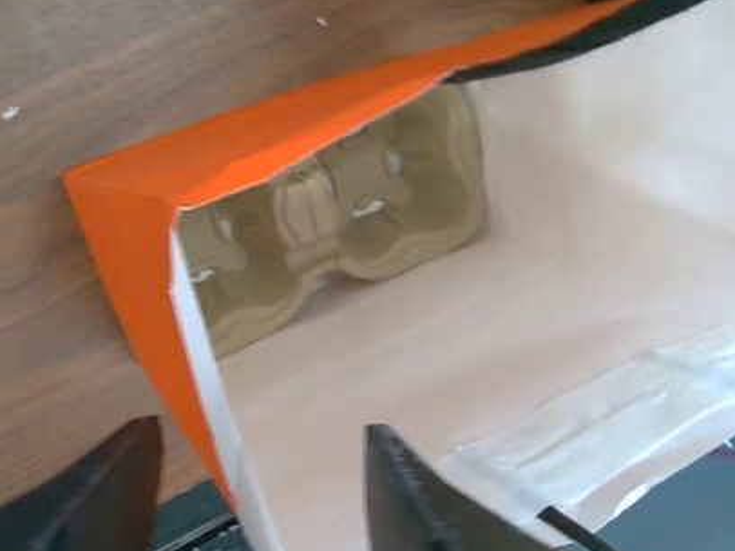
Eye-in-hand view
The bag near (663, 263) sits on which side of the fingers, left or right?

right

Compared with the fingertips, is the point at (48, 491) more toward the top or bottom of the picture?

bottom

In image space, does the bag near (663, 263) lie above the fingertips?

yes

